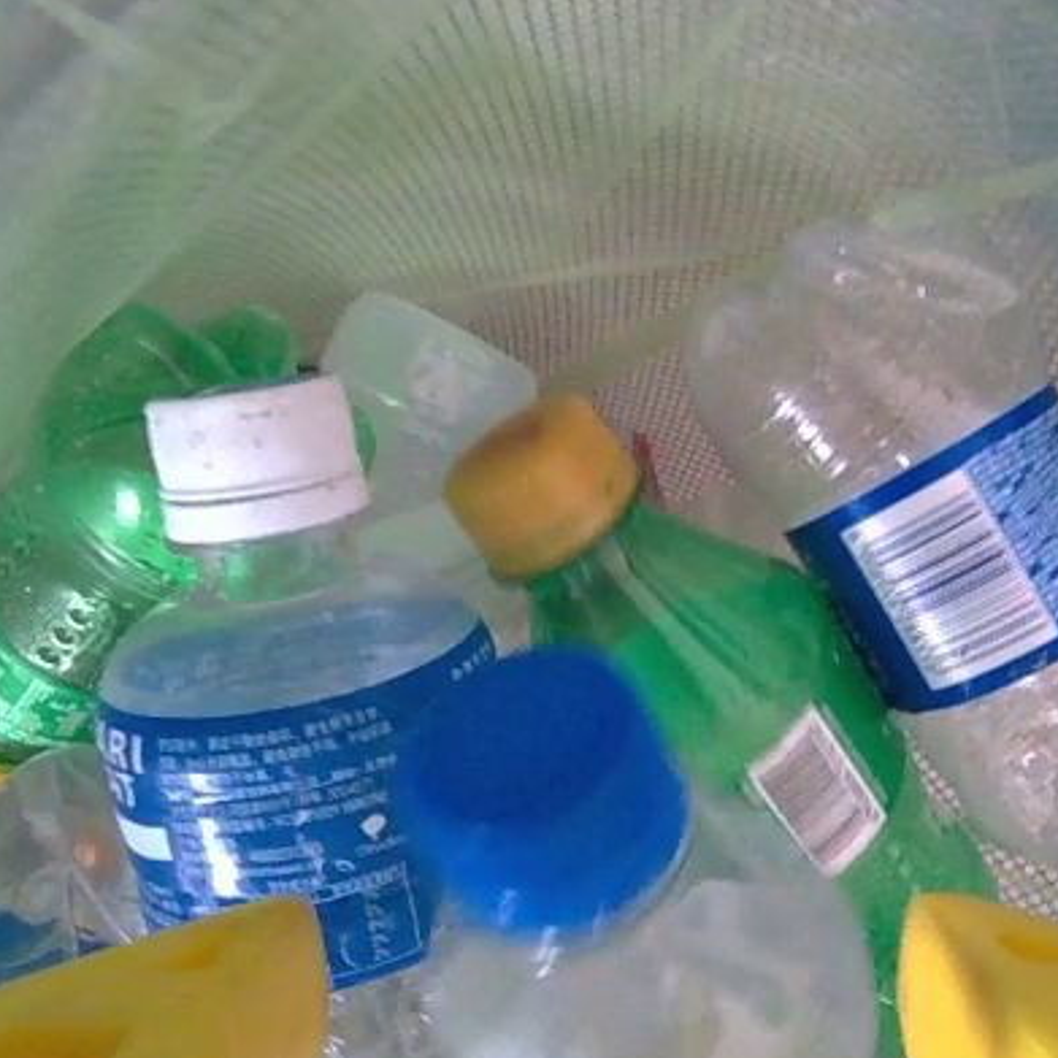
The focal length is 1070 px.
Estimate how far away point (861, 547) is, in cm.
18.7
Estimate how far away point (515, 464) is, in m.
0.17
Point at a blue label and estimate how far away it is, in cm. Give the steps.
Location: (991, 558)
Edge pixels: (922, 464), (1039, 668)
Size in the image = sqrt((1039 - 922)**2 + (668 - 464)**2) = 235 px
True size ~ 4.0 cm
Depth = focal length * true size / size in the image = 1070 * 4.0 / 235 = 18.2 cm
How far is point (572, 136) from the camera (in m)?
0.19
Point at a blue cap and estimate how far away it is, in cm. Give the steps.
Location: (542, 799)
Edge pixels: (425, 863), (656, 728)
Size in the image = sqrt((656 - 425)**2 + (863 - 728)**2) = 268 px
True size ~ 3.1 cm
Depth = focal length * true size / size in the image = 1070 * 3.1 / 268 = 12.4 cm
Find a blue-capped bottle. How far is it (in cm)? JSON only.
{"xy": [872, 388], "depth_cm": 18.7}
